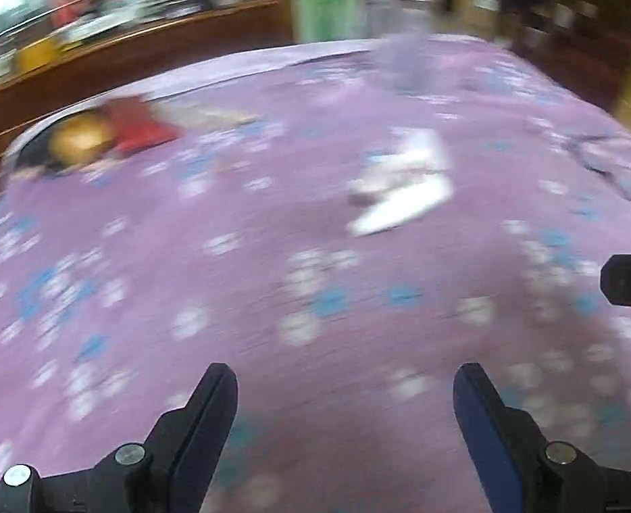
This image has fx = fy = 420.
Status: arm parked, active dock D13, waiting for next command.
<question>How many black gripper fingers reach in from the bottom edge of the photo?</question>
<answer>Two black gripper fingers reach in from the bottom edge.</answer>
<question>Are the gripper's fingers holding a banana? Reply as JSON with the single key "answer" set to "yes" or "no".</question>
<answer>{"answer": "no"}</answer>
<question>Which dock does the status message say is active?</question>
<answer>Dock D13</answer>
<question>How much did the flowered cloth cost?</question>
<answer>Can't tell from the photo.</answer>
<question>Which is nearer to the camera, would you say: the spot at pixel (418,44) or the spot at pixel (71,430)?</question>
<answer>The spot at pixel (71,430)</answer>
